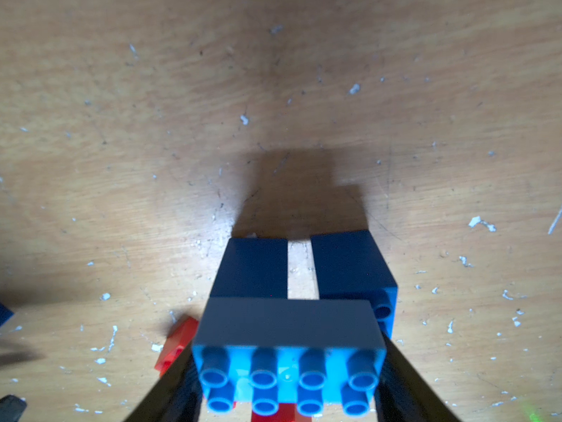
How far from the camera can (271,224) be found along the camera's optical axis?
0.409 ft

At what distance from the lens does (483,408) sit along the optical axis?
207mm

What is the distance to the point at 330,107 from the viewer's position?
9.9 cm

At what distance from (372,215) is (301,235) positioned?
3.7 cm

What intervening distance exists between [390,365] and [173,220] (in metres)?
0.109

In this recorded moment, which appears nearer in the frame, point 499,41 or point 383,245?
point 499,41

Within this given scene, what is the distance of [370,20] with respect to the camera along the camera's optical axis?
0.085m

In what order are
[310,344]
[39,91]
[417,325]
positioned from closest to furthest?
[310,344], [39,91], [417,325]

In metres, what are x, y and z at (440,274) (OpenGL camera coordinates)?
(0.092, -0.035, -0.140)

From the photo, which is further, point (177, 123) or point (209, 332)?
point (177, 123)

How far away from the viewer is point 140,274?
14.0 cm

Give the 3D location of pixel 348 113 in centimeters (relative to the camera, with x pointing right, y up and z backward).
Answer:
(2.8, 3.8, -10.0)

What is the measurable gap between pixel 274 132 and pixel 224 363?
83 mm

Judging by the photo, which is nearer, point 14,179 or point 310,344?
point 310,344

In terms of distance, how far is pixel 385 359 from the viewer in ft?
0.240

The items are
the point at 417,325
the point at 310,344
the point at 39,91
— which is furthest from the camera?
the point at 417,325

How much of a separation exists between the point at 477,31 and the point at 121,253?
186 mm

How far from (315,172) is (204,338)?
0.076m

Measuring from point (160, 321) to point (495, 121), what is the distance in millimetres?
208

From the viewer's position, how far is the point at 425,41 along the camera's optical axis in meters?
0.088

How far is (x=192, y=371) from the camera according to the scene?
71 mm

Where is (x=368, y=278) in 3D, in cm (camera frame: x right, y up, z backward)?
(3.6, -2.6, -10.0)

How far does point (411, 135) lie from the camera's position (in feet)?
0.340
